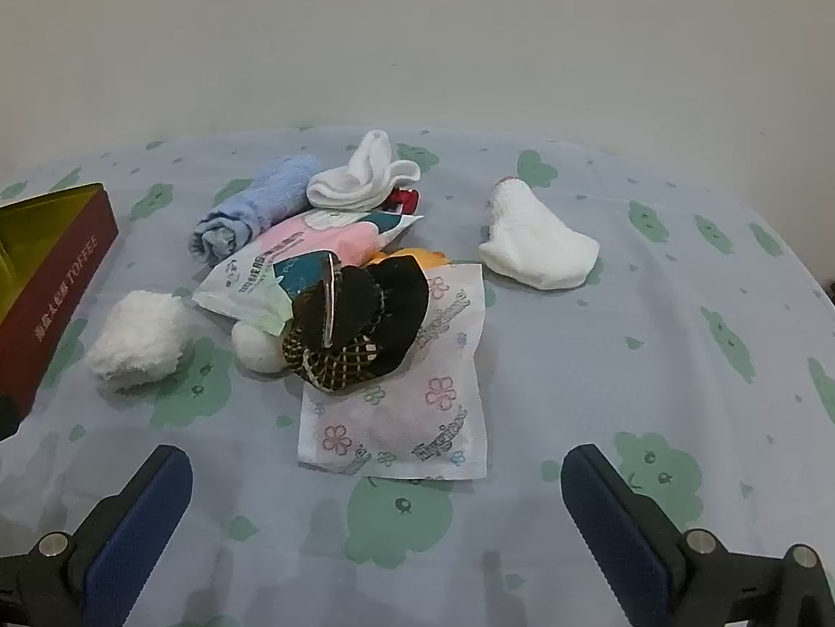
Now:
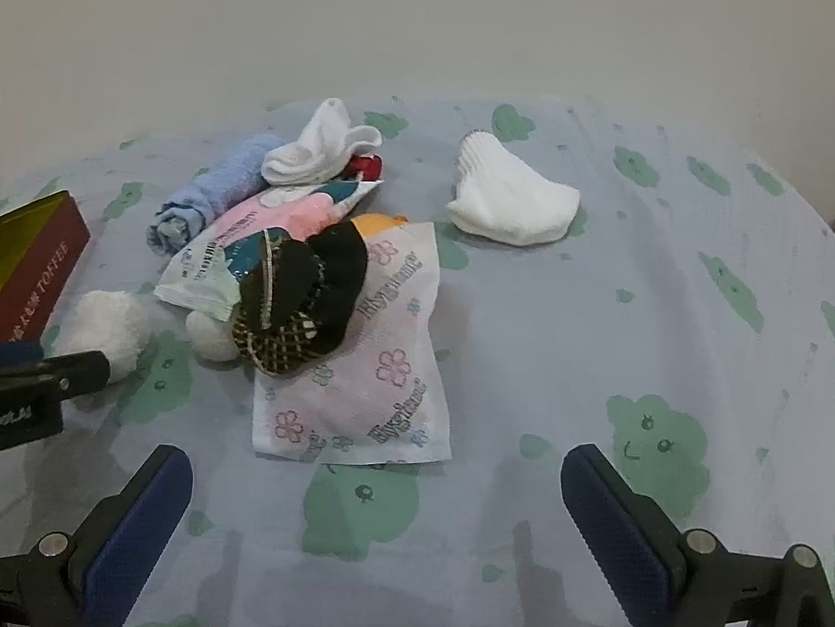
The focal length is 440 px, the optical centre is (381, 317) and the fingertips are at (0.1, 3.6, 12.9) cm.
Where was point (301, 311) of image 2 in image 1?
[364, 335]
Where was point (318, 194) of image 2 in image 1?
[364, 222]
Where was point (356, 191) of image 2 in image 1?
[399, 224]
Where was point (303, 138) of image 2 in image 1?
[350, 166]
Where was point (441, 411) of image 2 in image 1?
[480, 435]
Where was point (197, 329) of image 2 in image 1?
[244, 340]
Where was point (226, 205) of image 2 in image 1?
[271, 221]
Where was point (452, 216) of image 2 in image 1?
[483, 257]
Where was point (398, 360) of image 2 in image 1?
[446, 387]
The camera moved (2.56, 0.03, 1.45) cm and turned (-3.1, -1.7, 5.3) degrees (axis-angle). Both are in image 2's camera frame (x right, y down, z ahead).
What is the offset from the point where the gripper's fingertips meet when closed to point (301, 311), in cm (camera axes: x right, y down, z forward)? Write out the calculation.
Same point in image 1: (364, 335)
Lens distortion: small
Corrected for the turn = (364, 335) rotated by (3.1, 1.7, -5.3) degrees = (378, 312)
Parallax in x = 378 - 301 = 77 px
Pixels from centre = 378 - 381 = -3 px
Depth = (focal length * move right - pixels from centre * move ahead) / parallax = (440 * 2.56 - (-3) * 1.45) / 77 = (1126.4 - (-4.35)) / 77 = 1130.75 / 77 = 14.7 cm
Right of the camera = (x - centre x) * depth / focal length = (301 - 381) * 14.7 / 440 = -2.7 cm
Down from the camera = (y - centre y) * depth / focal length = (311 - 317) * 14.7 / 440 = -0.2 cm
From the fingertips = (right, down, depth) - fingertips = (-2.7, -0.2, 14.7) - (0.1, 3.6, 12.9) = (-2.8, -3.8, 1.8) cm
Between the fingers? no
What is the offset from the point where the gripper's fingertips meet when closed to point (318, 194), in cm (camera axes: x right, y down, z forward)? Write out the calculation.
Same point in image 1: (364, 222)
Lens distortion: small
Corrected for the turn = (364, 222) rotated by (3.1, 1.7, -5.3) degrees = (367, 198)
Parallax in x = 367 - 318 = 49 px
Pixels from centre = 367 - 381 = -14 px
Depth = (focal length * move right - pixels from centre * move ahead) / parallax = (440 * 2.56 - (-14) * 1.45) / 49 = (1126.4 - (-20.3)) / 49 = 1146.7 / 49 = 23.4 cm
Right of the camera: about -3.5 cm
Down from the camera: about -6.8 cm
From the fingertips = (right, down, depth) - fingertips = (-3.5, -6.8, 23.4) - (0.1, 3.6, 12.9) = (-3.6, -10.4, 10.5) cm
Between the fingers? no
